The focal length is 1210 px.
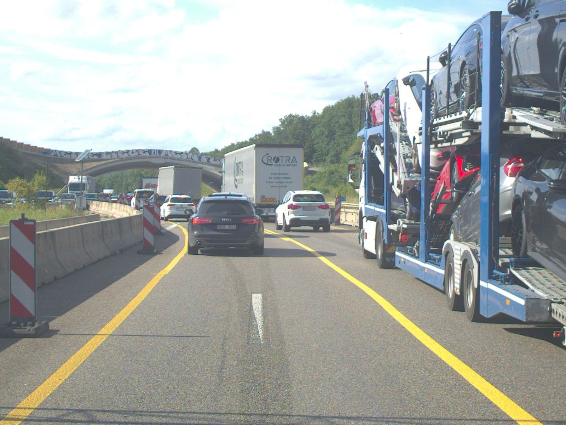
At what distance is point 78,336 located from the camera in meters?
12.8

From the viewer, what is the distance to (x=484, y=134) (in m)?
15.1

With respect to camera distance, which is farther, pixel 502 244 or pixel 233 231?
pixel 233 231

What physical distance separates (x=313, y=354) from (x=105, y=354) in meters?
1.97

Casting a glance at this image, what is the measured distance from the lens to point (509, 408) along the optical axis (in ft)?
28.6

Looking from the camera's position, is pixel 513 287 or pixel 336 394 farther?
pixel 513 287

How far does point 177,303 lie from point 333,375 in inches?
262

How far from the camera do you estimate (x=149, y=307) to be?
15.8 metres

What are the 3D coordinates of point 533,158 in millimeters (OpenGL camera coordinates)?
(2995, 643, -14506)

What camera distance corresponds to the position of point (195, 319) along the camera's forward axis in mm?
14417

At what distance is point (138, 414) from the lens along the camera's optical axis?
8.15 meters

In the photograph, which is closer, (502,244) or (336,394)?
(336,394)

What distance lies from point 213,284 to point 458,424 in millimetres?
11991

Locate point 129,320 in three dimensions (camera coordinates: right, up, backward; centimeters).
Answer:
(-181, -127, -1429)

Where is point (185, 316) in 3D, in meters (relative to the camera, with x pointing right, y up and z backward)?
(-1.20, -1.26, -14.84)

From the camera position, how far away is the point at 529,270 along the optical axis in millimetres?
12861

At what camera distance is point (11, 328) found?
12717mm

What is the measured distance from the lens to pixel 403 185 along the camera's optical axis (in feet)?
75.9

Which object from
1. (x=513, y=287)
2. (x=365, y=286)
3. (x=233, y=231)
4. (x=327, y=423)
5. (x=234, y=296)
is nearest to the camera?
(x=327, y=423)

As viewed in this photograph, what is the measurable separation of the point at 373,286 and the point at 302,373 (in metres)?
9.51

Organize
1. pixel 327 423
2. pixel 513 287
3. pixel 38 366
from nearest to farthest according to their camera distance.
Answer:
pixel 327 423, pixel 38 366, pixel 513 287

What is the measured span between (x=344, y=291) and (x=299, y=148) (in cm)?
4403

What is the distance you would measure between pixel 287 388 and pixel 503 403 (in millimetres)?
1719
